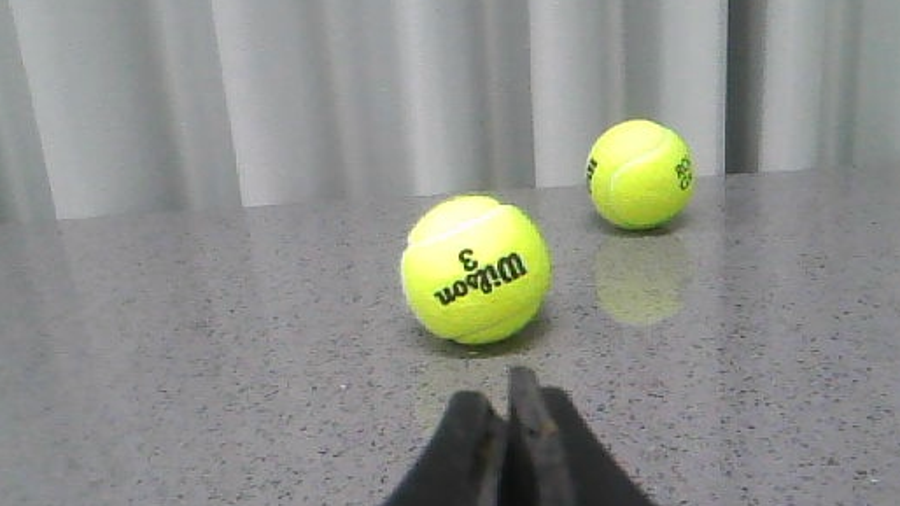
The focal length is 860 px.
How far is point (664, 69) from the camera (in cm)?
65.4
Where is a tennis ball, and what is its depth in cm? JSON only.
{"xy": [477, 270], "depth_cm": 36.4}
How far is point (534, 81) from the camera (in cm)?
65.3
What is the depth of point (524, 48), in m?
0.649
